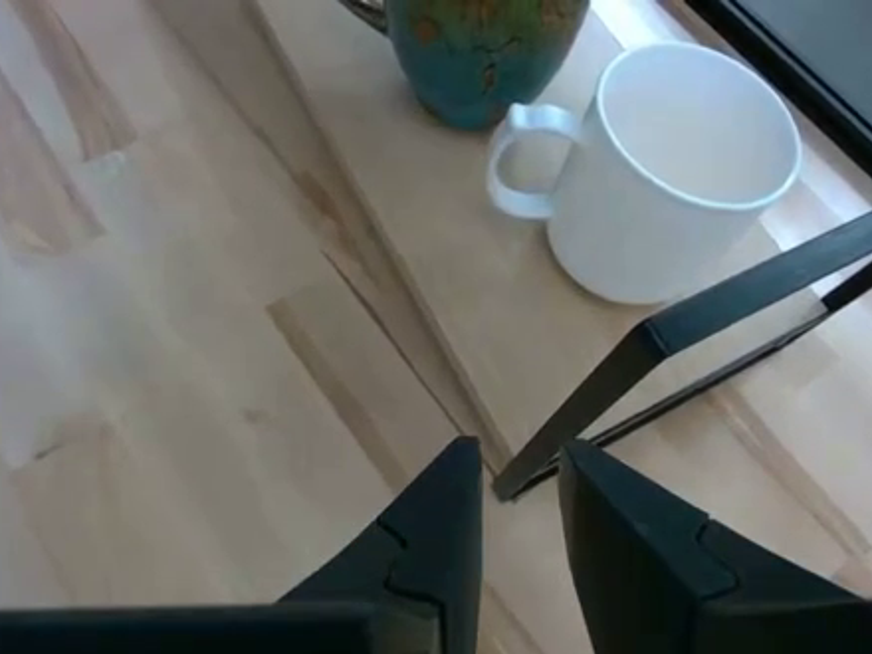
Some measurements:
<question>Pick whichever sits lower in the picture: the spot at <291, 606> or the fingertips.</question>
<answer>The spot at <291, 606> is lower in the picture.</answer>
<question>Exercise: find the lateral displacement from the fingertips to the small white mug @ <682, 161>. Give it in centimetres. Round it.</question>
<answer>8 centimetres to the right.</answer>
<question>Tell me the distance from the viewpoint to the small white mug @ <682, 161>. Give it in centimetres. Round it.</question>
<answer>About 30 centimetres.</answer>
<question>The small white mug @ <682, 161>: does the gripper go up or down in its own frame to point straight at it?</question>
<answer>Up.</answer>
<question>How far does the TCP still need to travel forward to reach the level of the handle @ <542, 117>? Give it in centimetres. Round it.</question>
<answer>About 17 centimetres.</answer>
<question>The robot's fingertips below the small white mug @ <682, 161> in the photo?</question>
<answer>Yes.</answer>
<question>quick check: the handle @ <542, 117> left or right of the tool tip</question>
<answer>Right.</answer>
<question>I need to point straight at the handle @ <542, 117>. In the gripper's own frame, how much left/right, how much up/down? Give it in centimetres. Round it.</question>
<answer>1 centimetre to the right; 6 centimetres up.</answer>
